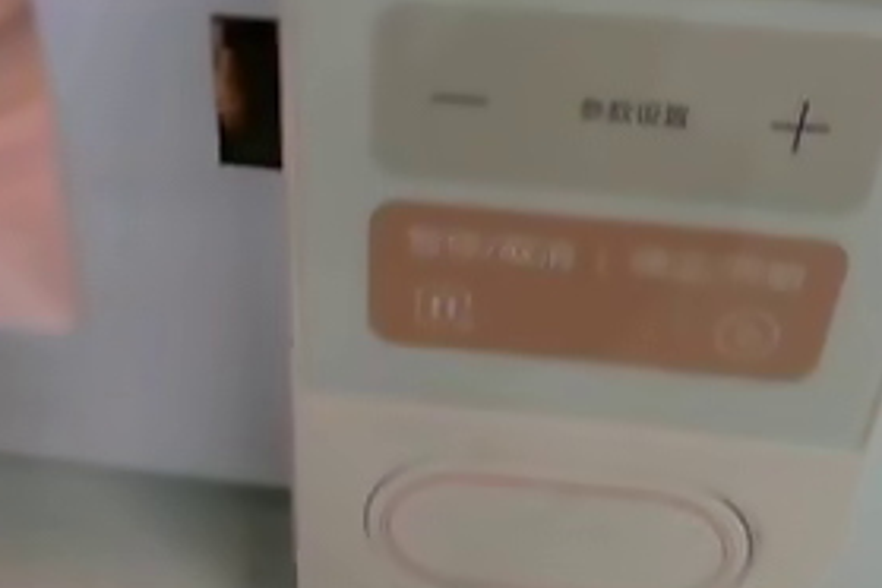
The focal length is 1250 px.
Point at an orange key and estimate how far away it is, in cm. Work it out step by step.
Location: (608, 295)
Edges: (369, 270), (832, 312)
Apparent size = sqrt((832 - 369)^2 + (312 - 270)^2) = 465 px
Physical size: about 5.8 cm
Depth = focal length * physical size / apparent size = 1250 * 5.8 / 465 = 15.6 cm
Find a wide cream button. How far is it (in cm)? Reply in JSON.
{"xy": [554, 539], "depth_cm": 18.6}
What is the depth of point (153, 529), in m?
0.24
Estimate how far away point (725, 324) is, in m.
0.16
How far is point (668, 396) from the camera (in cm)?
16.6
